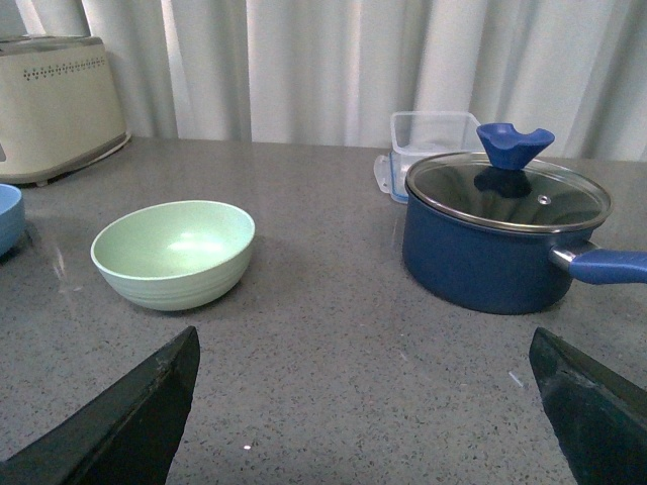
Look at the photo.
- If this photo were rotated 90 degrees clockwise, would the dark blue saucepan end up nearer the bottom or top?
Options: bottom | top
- bottom
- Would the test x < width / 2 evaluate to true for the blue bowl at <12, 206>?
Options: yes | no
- yes
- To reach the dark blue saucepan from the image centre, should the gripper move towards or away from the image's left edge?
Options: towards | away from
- away from
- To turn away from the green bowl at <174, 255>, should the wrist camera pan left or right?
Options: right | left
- right
